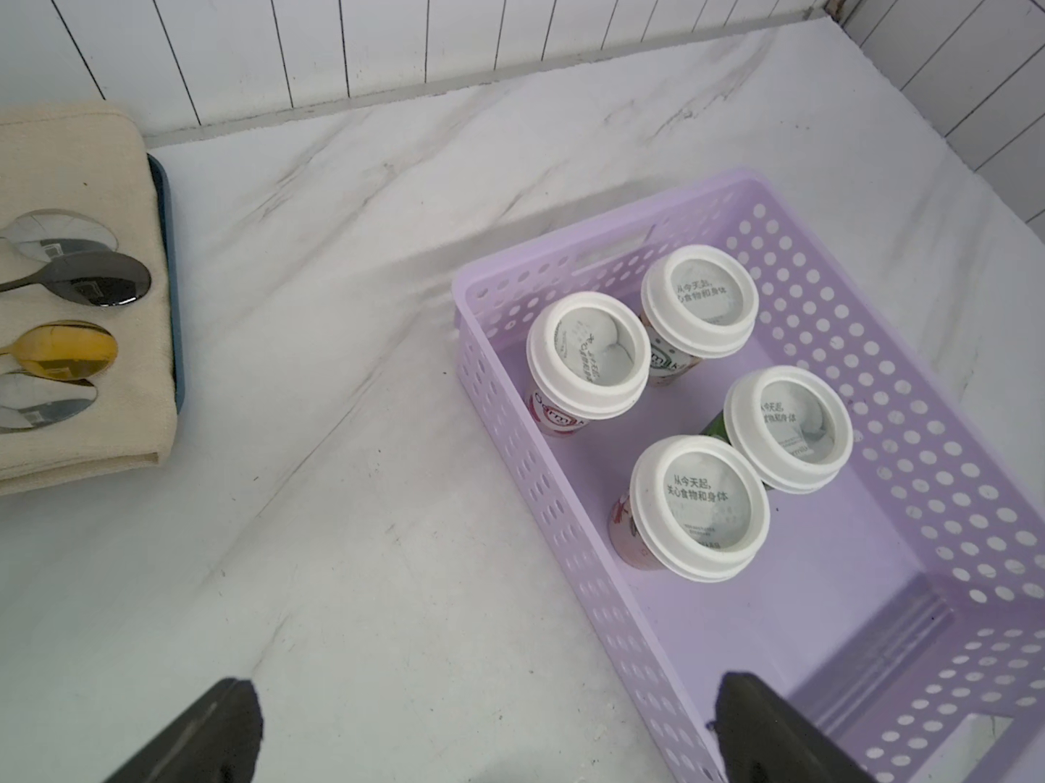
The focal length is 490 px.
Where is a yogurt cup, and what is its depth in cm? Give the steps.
Pixel: (697, 284)
Opposite edges: (666, 255), (714, 357)
Size in pixels = √((714 − 666)² + (357 − 255)²) = 113 px
Actual size ≈ 6.5 cm
Depth = focal length × actual size ÷ size in pixels = 490 × 6.5 ÷ 113 = 28.2 cm
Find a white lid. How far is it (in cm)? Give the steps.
Pixel: (702, 538)
Opposite edges: (651, 552), (745, 458)
Size in pixels = √((745 − 651)² + (552 − 458)²) = 133 px
Actual size ≈ 6.9 cm
Depth = focal length × actual size ÷ size in pixels = 490 × 6.9 ÷ 133 = 25.4 cm
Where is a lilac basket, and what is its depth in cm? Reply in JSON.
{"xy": [920, 610], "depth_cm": 33.3}
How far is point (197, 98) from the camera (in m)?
0.38
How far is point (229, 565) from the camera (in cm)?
27.3
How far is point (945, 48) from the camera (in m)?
0.54
